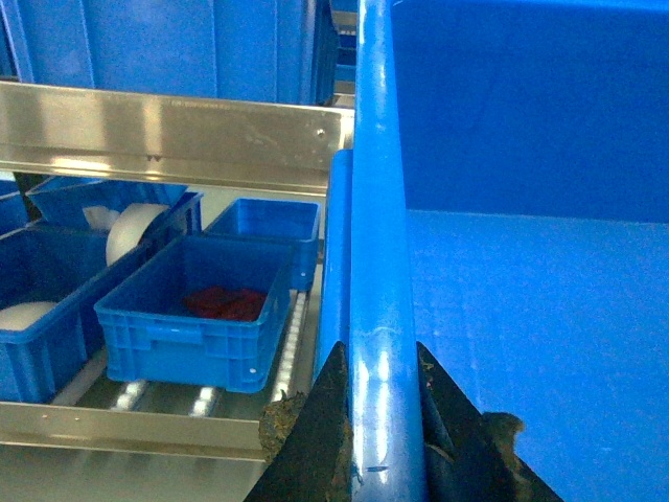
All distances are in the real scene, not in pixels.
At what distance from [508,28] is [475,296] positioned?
156 millimetres

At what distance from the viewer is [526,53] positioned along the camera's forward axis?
0.216m

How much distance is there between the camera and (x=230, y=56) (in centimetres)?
47.0

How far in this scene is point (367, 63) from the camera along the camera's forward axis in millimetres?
162

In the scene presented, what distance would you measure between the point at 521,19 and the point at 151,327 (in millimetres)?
746

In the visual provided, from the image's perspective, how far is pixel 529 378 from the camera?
0.825ft

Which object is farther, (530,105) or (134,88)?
(134,88)

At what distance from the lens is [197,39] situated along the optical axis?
18.27 inches

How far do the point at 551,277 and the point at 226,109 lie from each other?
36.3 centimetres

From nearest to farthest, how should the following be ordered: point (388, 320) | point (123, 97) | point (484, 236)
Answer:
point (388, 320), point (484, 236), point (123, 97)

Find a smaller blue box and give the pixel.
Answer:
[200, 307]

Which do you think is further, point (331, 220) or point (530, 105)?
point (530, 105)

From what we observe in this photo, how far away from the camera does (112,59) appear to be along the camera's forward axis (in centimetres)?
47.0

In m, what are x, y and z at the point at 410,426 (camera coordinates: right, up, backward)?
(0.012, -0.031, -0.078)

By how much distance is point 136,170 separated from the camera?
0.463 meters

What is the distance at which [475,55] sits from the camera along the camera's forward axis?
0.713ft

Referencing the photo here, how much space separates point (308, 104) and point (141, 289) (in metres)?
0.627

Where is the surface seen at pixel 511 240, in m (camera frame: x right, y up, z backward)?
(0.122, 0.015, -0.307)
